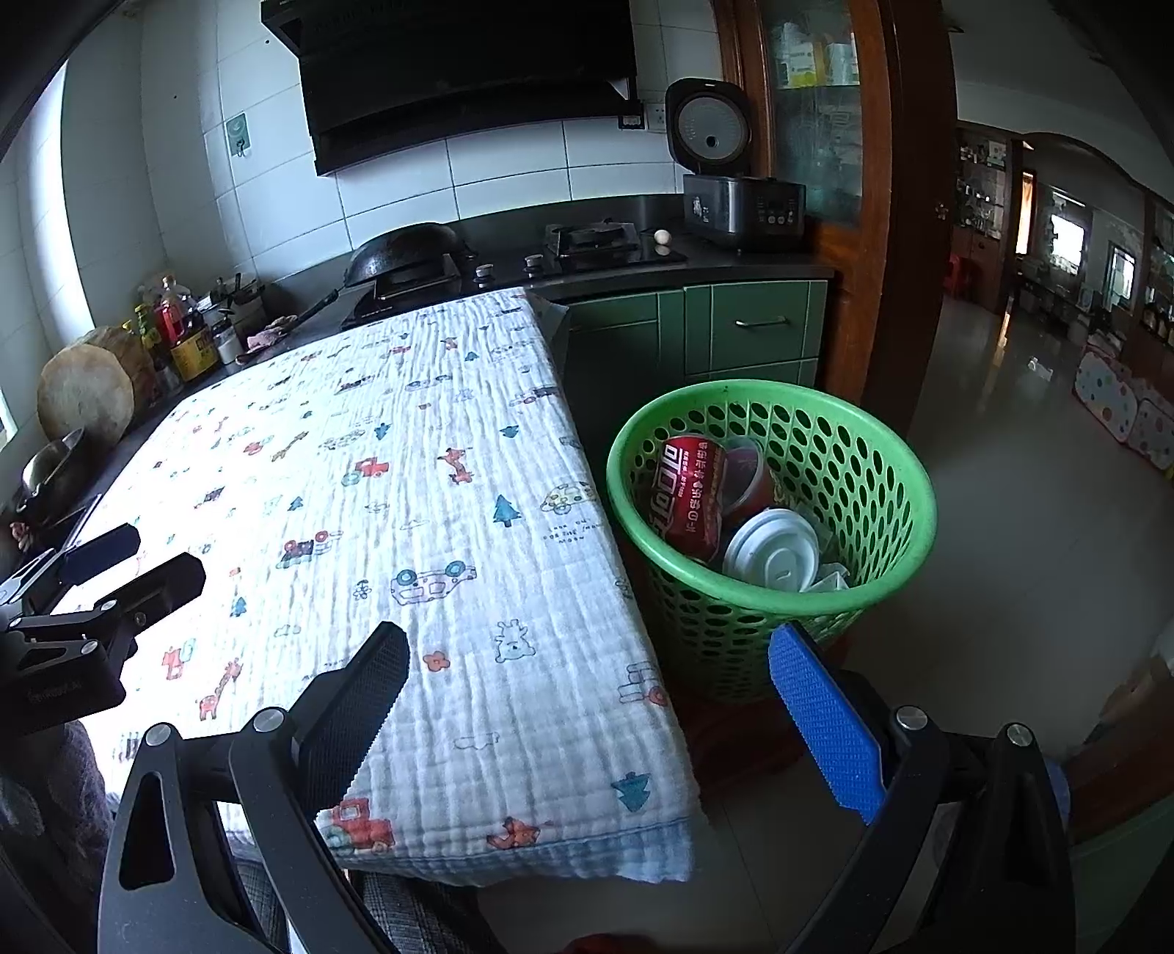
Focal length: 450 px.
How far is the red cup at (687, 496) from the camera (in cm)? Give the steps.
True span: about 5.8 cm
Opposite edges: (650, 493), (718, 499)
Apparent span = sqrt((718 - 650)^2 + (499 - 493)^2) = 68 px
Depth = focal length * true span / apparent span = 450 * 5.8 / 68 = 38.4 cm
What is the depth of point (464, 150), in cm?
93.6
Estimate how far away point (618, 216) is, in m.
1.149
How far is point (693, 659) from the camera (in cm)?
37.5
